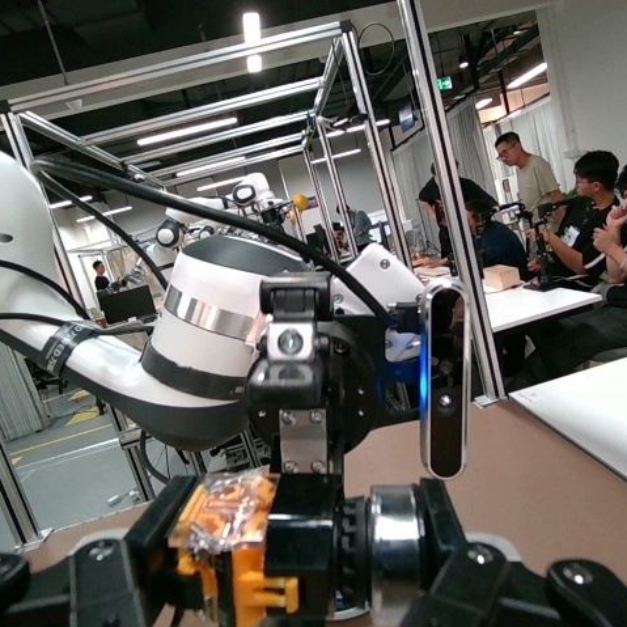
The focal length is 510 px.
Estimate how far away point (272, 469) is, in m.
0.189
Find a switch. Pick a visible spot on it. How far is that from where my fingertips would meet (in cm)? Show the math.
Where the fingertips would meet: at (311, 500), depth ≈ 16.4 cm
Switch: at (237, 537), depth ≈ 12.0 cm
Ahead = object depth − fingertip depth = 12.0 − 16.4 = -4.4 cm
Right of the fingertips ≈ -1.5 cm
Down from the fingertips ≈ -0.7 cm
Total distance = √(ahead² + right² + down²) = √((-4.4)² + (-1.5)² + (-0.7)²) = 4.7 cm
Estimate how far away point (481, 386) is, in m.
1.300
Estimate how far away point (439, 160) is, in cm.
113.2
